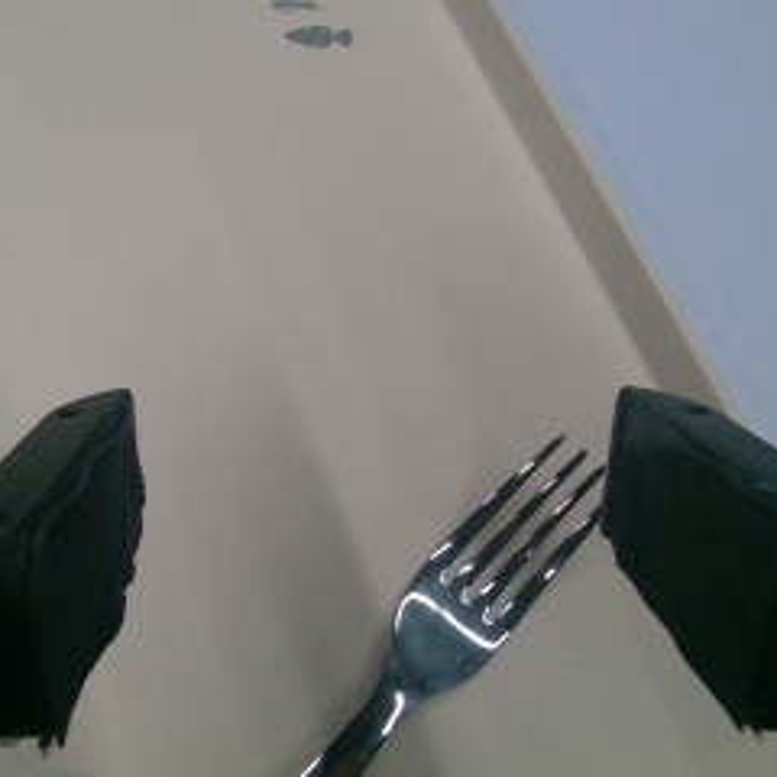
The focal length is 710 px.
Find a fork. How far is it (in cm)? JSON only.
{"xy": [454, 619], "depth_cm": 16.3}
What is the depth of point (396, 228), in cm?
19.2
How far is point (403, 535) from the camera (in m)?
0.17
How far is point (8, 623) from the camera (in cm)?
6.6
